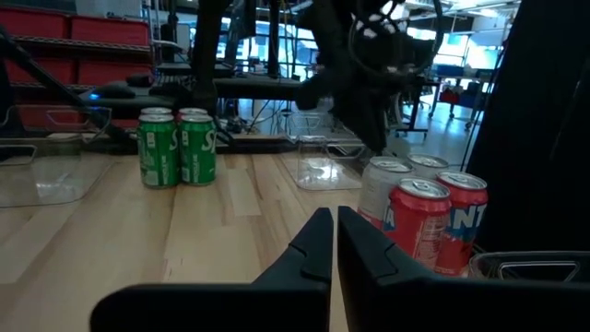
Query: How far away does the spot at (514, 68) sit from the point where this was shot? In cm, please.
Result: Roughly 120.9 centimeters
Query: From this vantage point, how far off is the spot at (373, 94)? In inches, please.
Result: Roughly 14.8 inches
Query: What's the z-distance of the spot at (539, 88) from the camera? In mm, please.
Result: Roughly 1112 millimeters
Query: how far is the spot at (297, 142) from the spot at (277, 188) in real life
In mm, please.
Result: Roughly 267 millimeters
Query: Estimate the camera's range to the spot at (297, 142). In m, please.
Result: Roughly 0.819 meters
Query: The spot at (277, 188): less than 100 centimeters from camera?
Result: Yes
